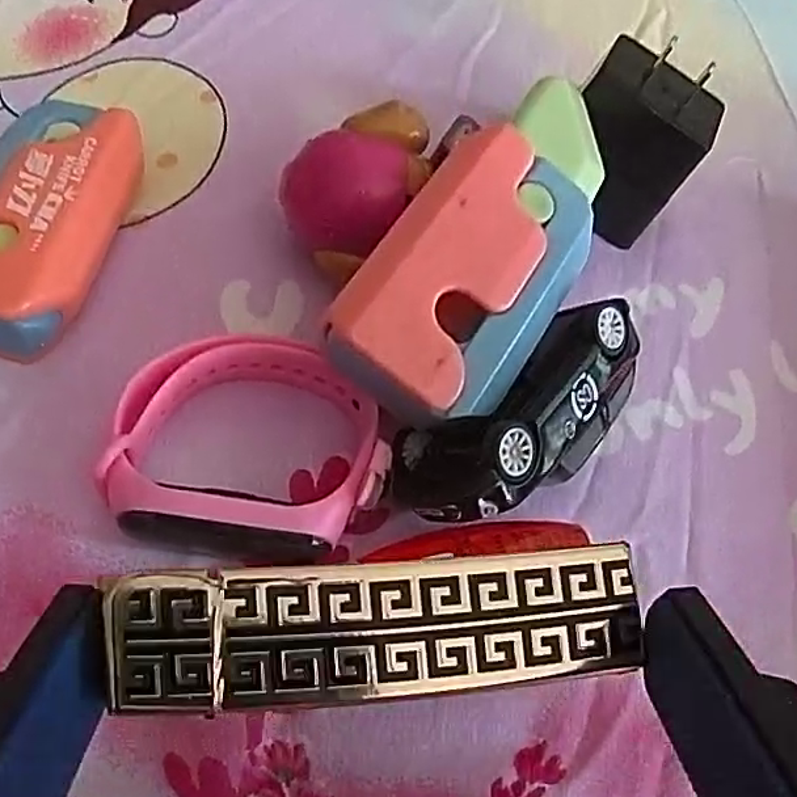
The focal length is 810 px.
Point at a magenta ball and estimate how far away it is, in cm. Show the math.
Position in the image: (345, 184)
Opposite edges: (338, 250), (350, 131)
Span in the image = √((350 - 338)² + (250 - 131)²) = 120 px
True span ≈ 2.9 cm
Depth = focal length × true span / span in the image = 810 × 2.9 / 120 = 19.6 cm
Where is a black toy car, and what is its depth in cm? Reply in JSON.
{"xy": [468, 468], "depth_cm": 16.4}
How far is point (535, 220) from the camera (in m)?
0.18
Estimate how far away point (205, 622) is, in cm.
10.4
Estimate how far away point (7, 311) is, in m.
0.16
